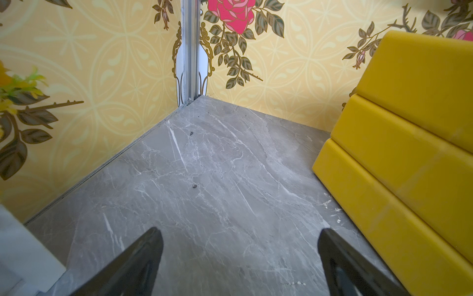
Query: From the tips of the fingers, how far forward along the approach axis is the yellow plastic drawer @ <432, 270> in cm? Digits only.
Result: 3.7
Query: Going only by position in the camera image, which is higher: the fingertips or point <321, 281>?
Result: the fingertips
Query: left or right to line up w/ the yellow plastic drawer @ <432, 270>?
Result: right
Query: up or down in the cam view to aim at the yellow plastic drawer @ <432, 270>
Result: down
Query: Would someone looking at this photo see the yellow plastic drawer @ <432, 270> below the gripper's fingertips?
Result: yes
